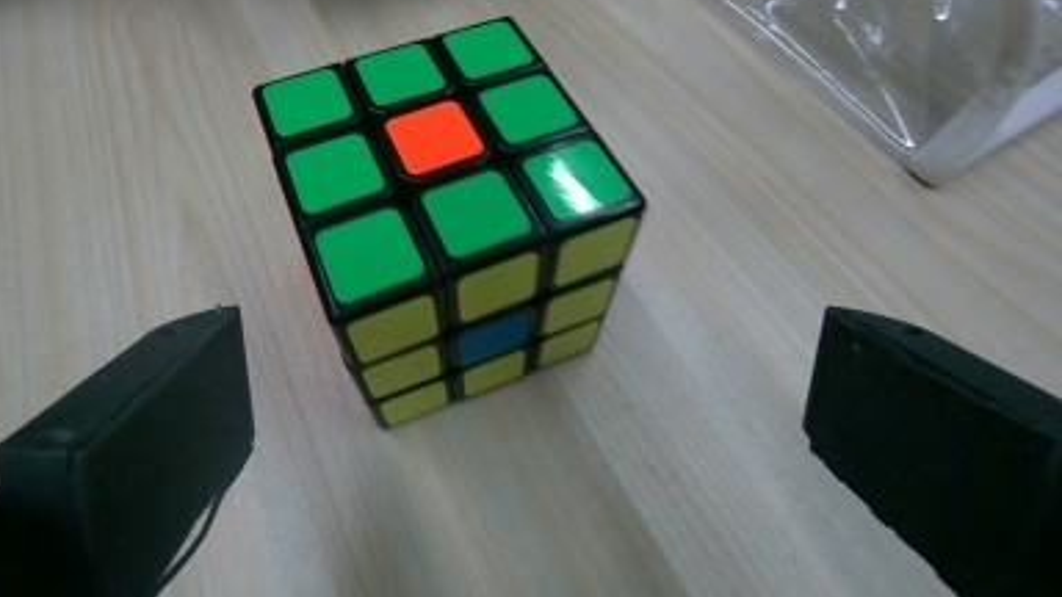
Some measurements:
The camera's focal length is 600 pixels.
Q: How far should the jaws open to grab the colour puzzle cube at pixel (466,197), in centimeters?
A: 5.5 cm
